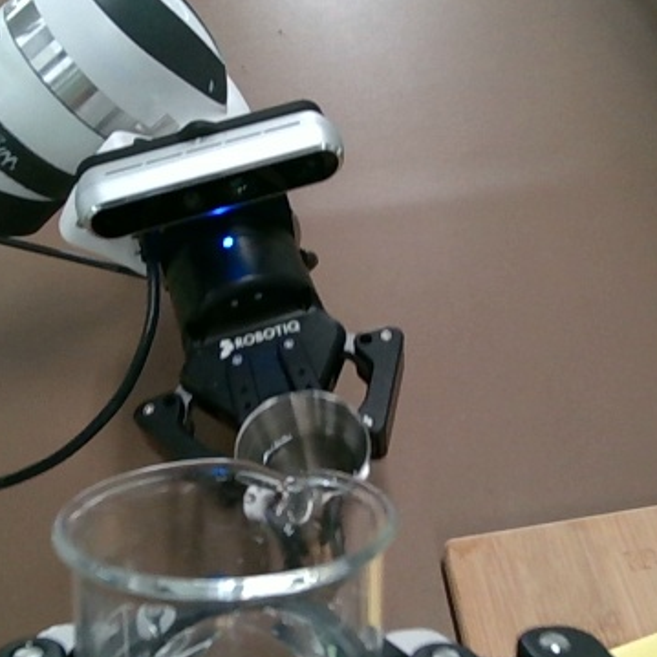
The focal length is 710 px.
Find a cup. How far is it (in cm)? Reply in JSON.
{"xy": [266, 652], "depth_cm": 10.4}
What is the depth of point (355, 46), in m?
0.73
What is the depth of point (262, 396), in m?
0.29
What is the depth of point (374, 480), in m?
0.41
